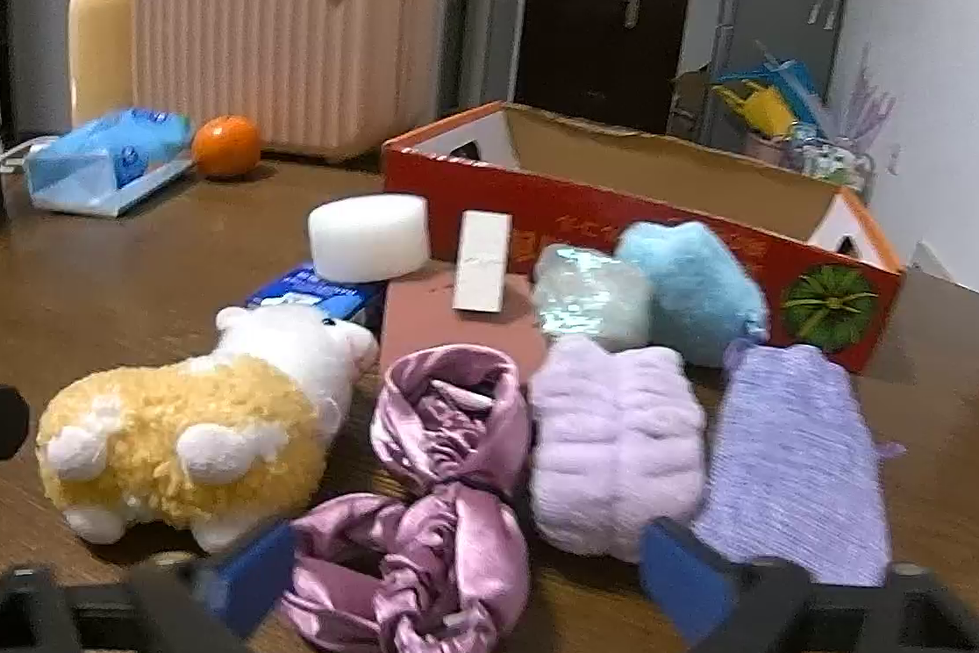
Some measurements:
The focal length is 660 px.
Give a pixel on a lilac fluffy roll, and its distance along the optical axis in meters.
(612,441), 0.205 meters

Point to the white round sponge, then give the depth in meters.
(368,235), 0.311 meters

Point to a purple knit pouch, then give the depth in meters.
(796,450), 0.221 meters

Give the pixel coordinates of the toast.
no toast in this image

